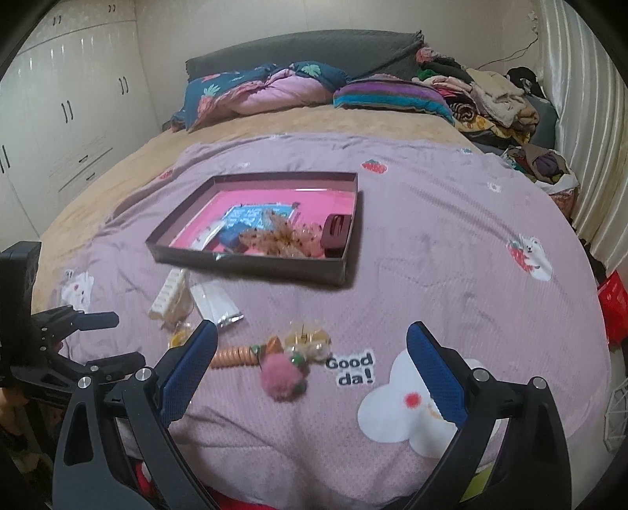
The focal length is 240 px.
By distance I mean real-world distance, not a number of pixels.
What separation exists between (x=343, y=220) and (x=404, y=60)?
1990mm

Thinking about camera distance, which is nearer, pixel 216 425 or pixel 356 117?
pixel 216 425

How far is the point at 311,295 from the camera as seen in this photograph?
263mm

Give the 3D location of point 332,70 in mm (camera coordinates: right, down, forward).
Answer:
(116, -1062, 1059)

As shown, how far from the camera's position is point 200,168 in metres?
0.57

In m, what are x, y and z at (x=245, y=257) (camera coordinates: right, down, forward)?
(-0.075, 0.000, 0.268)

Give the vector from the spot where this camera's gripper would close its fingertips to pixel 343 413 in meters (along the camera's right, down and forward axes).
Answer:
(0.026, 0.098, 0.046)

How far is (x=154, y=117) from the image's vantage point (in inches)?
81.86

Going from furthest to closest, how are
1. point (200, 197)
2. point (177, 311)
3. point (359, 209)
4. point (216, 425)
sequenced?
point (200, 197) > point (359, 209) > point (177, 311) > point (216, 425)

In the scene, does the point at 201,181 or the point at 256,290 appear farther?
the point at 201,181

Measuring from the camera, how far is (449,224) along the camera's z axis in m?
0.32

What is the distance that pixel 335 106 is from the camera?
1.05 meters

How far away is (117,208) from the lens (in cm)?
44.9

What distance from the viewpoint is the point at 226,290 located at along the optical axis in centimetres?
27.8

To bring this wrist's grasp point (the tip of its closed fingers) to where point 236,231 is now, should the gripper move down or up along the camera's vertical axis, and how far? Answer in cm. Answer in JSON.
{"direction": "up", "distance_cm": 7.3}

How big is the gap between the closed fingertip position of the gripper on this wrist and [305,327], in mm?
96

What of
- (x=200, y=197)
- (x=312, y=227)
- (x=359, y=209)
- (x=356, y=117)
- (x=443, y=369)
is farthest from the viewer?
(x=356, y=117)

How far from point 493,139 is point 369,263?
1.64m

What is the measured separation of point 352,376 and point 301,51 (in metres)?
2.23

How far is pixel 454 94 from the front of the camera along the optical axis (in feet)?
3.54

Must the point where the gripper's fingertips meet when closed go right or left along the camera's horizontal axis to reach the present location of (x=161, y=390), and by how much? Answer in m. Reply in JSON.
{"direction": "left", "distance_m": 0.051}

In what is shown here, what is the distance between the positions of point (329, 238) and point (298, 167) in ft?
0.93

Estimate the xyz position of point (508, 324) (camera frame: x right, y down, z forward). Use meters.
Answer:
(0.227, 0.077, 0.201)

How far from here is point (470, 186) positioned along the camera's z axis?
15.69 inches

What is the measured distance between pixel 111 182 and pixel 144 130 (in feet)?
6.26

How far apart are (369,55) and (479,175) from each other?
1738 mm

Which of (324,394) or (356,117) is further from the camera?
(356,117)
